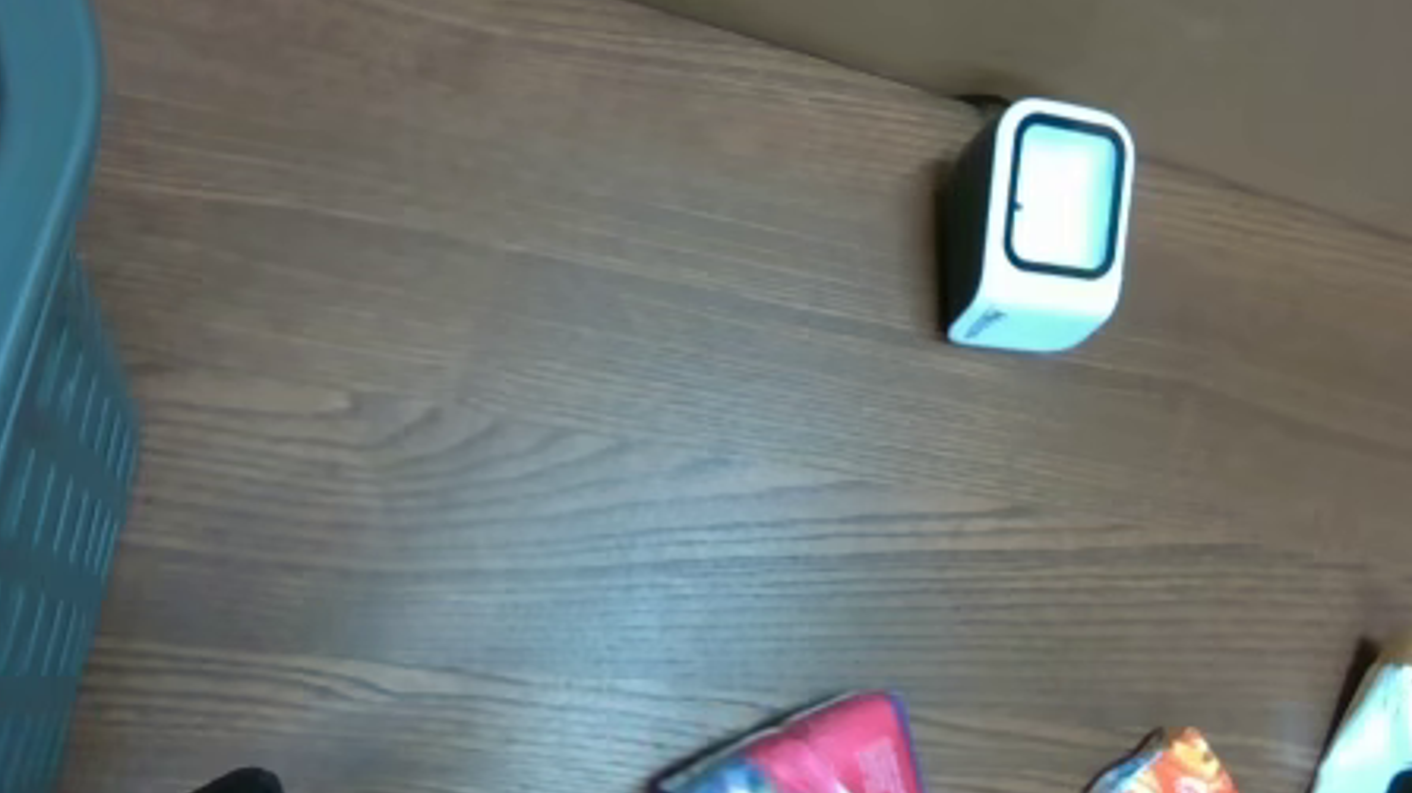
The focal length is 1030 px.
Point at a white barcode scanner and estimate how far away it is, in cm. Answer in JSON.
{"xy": [1037, 197], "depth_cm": 55.5}
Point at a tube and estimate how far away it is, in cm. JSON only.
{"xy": [1394, 728], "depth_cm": 62.8}
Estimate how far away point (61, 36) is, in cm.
22.0
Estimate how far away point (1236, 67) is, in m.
0.608
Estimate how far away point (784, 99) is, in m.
0.599
